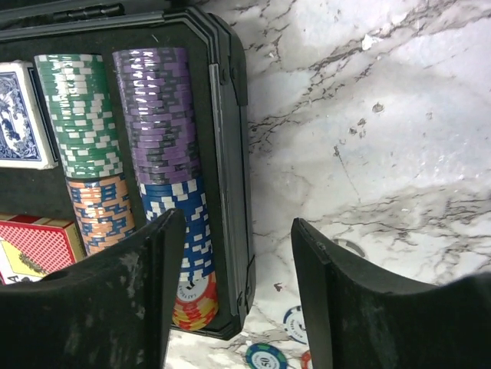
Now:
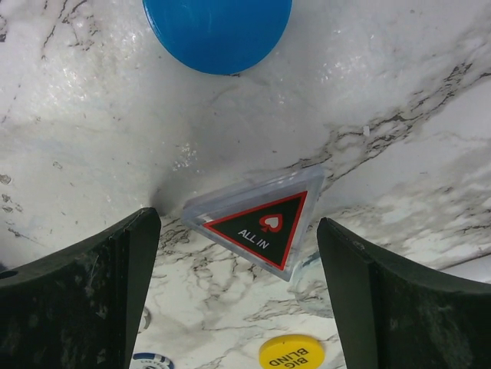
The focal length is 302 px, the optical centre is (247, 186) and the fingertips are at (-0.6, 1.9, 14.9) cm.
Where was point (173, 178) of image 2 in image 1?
out of view
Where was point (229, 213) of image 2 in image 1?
out of view
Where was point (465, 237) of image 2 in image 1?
out of view
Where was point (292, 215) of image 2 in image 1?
out of view
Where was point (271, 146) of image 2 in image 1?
out of view
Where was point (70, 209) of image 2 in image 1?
[401, 152]
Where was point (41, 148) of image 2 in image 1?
[431, 98]
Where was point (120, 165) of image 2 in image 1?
[479, 138]
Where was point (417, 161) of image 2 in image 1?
out of view
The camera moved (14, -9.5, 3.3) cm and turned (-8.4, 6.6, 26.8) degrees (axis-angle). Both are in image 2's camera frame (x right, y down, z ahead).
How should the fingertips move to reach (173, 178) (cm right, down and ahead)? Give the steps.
In image 1: out of view, so can't triangulate
Estimated depth ~ 14.4 cm
Right of the camera = (x - centre x) * depth / focal length = (173 - 247) * 14.4 / 302 = -3.5 cm
Down from the camera = (y - centre y) * depth / focal length = (178 - 186) * 14.4 / 302 = -0.4 cm
Offset = (right, down, depth) - fingertips = (-3.5, -0.4, 14.4) - (-0.6, 1.9, 14.9) = (-2.9, -2.3, -0.5) cm
Would the fingertips close on that exact spot? no
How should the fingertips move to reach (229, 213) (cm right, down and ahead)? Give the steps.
In image 1: out of view, so can't triangulate
Estimated depth ~ 14.6 cm
Right of the camera = (x - centre x) * depth / focal length = (229 - 247) * 14.6 / 302 = -0.9 cm
Down from the camera = (y - centre y) * depth / focal length = (213 - 186) * 14.6 / 302 = 1.3 cm
Offset = (right, down, depth) - fingertips = (-0.9, 1.3, 14.6) - (-0.6, 1.9, 14.9) = (-0.3, -0.6, -0.3) cm
Would the fingertips close on that exact spot? yes
